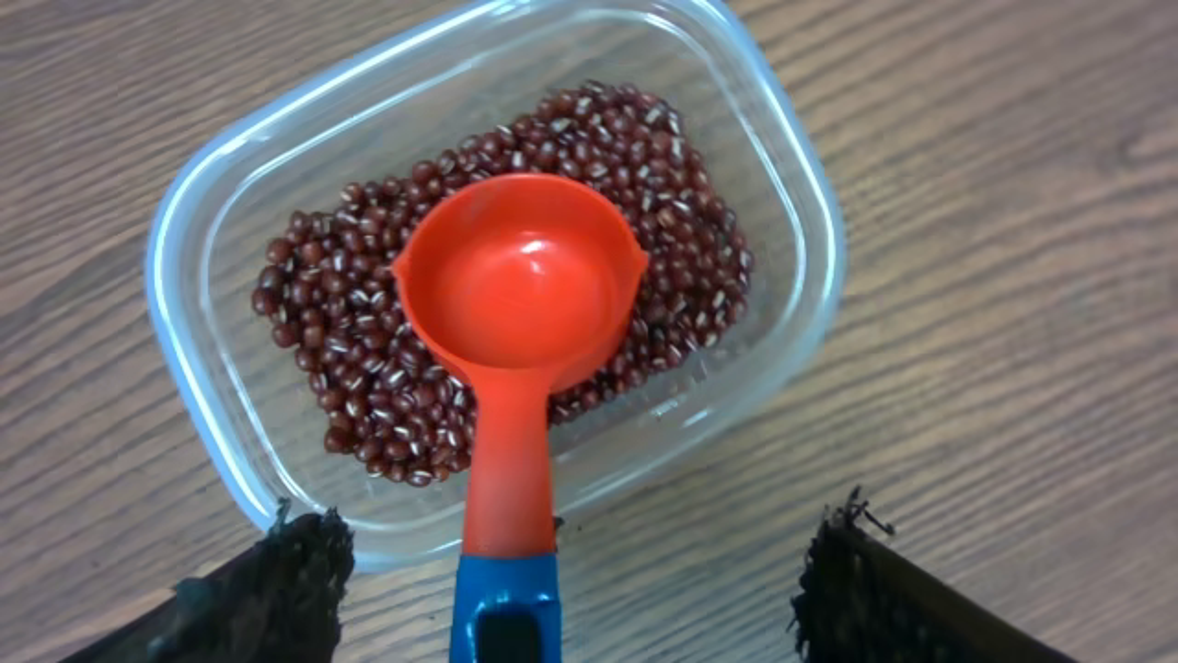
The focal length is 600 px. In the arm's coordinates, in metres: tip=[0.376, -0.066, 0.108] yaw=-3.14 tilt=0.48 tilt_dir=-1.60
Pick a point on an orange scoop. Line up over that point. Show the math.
Orange scoop: at (521, 264)
Where the gripper would land: (580, 486)
Gap right in the picture ≈ -0.018 m
Gap up in the picture ≈ 0.059 m
Picture right, in the arm's axes = (cos(yaw), sin(yaw)) = (cos(-3.14), sin(-3.14)) = (-1.000, -0.002)
Picture up, in the arm's axes = (-sin(yaw), cos(yaw)) = (0.002, -1.000)
Move = gap right × picture right + gap up × picture up = -0.018 × (-1.000, -0.002) + 0.059 × (0.002, -1.000) = (0.018, -0.059) m
Target = tip + move = (0.376, -0.066) + (0.018, -0.059) = (0.394, -0.125) m
Length of the move = √(0.018² + (-0.059)²) = 0.062 m
Lined up to begin with (within 0.02 m)? 0.062 ≥ 0.02, so no
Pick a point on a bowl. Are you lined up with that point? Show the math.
Bowl: at (464, 72)
Where the gripper would land: (580, 486)
Gap right in the picture ≈ -0.031 m
Gap up in the picture ≈ 0.104 m
Picture right, in the arm's axes = (cos(yaw), sin(yaw)) = (cos(-3.14), sin(-3.14)) = (-1.000, -0.002)
Picture up, in the arm's axes = (-sin(yaw), cos(yaw)) = (0.002, -1.000)
Move = gap right × picture right + gap up × picture up = -0.031 × (-1.000, -0.002) + 0.104 × (0.002, -1.000) = (0.031, -0.104) m
Target = tip + move = (0.376, -0.066) + (0.031, -0.104) = (0.407, -0.170) m
Length of the move = √(0.031² + (-0.104)²) = 0.109 m
Lined up (within 0.02 m)? 0.109 ≥ 0.02, so no
